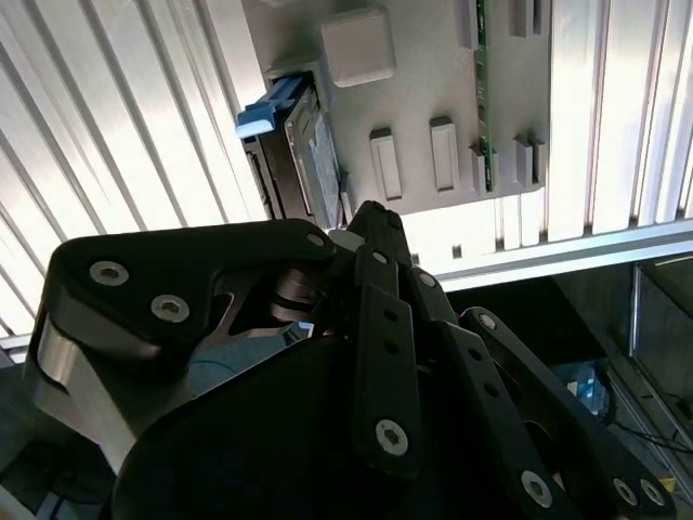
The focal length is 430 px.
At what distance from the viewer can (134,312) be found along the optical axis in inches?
2.81

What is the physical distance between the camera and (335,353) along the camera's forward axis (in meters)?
0.088

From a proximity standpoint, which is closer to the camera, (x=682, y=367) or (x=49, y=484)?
(x=682, y=367)

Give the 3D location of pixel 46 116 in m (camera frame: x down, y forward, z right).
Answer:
(-0.114, 0.342, -0.242)

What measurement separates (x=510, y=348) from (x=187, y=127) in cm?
31.9

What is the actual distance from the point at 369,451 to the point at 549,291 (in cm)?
139.6

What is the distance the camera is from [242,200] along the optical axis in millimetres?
378

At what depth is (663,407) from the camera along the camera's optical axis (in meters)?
1.352

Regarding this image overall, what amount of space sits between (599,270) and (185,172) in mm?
1282

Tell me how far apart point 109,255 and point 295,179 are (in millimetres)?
131

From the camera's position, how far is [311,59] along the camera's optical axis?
298mm

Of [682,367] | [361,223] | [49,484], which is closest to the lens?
[361,223]

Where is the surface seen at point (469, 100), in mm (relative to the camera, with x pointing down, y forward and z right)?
(-119, 322, 94)

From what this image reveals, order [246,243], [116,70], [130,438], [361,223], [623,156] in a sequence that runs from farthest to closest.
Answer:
[623,156] > [116,70] > [361,223] > [246,243] > [130,438]

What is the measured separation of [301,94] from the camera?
24.7 centimetres

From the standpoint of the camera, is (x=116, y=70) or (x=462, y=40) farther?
(x=116, y=70)

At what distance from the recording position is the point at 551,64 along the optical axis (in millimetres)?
314

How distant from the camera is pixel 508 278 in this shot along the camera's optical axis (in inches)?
16.34

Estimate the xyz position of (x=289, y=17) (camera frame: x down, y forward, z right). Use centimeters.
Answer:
(-16.8, 29.9, -3.9)

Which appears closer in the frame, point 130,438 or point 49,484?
point 130,438

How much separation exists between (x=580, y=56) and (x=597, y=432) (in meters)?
0.312

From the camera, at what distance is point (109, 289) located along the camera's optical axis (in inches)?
2.88

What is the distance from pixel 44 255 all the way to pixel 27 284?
0.045 meters
